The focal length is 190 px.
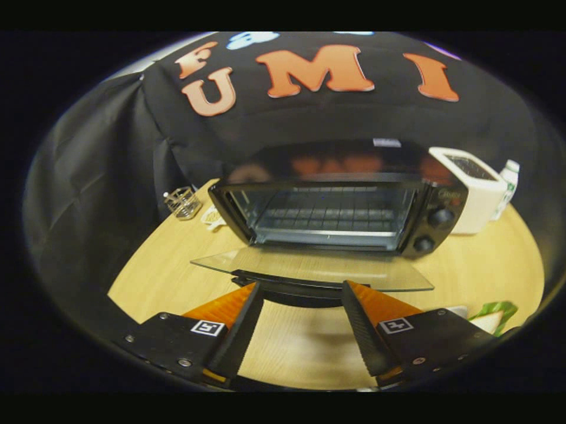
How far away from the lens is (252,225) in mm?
365

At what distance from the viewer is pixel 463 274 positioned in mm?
204

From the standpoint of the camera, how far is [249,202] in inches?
13.75

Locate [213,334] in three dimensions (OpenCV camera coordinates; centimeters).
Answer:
(-3.4, 6.3, 6.7)

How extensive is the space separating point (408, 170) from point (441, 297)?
0.232m

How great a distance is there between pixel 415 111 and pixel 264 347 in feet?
2.463

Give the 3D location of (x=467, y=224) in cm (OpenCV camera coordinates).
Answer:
(32.5, 2.0, 22.3)

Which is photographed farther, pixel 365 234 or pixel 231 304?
pixel 365 234

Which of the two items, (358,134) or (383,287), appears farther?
(358,134)

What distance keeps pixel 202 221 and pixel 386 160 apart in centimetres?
51.9

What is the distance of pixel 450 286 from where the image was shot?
0.657 ft

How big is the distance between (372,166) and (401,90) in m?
0.436

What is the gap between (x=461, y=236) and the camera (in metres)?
0.251

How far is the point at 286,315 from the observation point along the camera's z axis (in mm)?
262

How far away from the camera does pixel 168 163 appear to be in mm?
913

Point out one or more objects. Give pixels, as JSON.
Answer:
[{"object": "white box", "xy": [471, 191]}, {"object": "toaster oven", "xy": [332, 206]}, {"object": "wooden counter", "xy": [486, 271]}]

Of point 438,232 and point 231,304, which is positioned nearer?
point 231,304

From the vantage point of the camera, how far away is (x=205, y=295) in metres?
0.326
